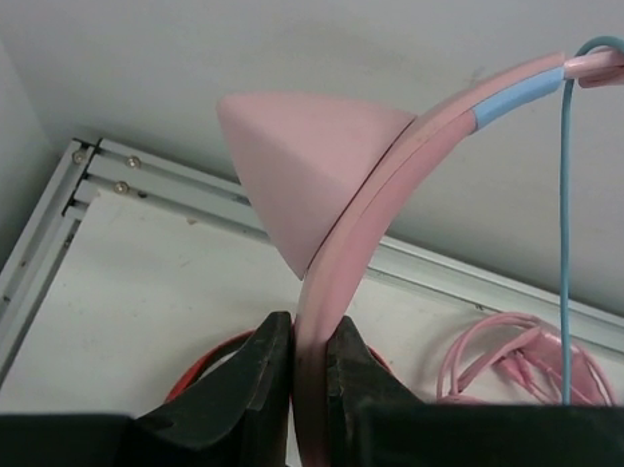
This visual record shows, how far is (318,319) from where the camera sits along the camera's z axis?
0.397 ft

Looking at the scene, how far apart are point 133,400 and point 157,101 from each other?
0.264 m

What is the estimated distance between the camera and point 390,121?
0.411 ft

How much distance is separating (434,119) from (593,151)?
334mm

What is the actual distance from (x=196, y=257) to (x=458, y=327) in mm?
263

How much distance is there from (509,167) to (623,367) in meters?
0.278

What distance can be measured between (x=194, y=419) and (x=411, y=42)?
33.2 centimetres

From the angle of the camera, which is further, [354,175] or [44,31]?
[44,31]

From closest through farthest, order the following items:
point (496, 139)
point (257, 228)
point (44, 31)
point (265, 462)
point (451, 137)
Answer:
point (265, 462)
point (451, 137)
point (496, 139)
point (44, 31)
point (257, 228)

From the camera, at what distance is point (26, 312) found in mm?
449

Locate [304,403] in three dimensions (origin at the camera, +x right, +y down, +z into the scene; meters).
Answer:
(-0.002, 0.039, 0.119)

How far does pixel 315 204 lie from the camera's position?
0.407 feet

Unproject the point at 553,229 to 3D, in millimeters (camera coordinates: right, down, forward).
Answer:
(230, -4, 491)

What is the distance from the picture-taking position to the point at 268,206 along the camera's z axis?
134 mm

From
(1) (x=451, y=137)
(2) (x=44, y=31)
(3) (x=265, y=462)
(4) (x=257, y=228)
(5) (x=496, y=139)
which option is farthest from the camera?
(4) (x=257, y=228)

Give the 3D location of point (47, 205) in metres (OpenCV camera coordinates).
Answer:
(-0.256, -0.027, 0.514)

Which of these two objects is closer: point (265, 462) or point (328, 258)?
point (265, 462)

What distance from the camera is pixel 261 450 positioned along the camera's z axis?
8.4 centimetres

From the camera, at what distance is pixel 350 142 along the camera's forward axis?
124mm

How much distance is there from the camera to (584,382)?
1.535ft

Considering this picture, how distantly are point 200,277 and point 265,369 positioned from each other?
1.290 feet

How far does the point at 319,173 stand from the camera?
122 millimetres

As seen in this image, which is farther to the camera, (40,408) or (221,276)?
(221,276)
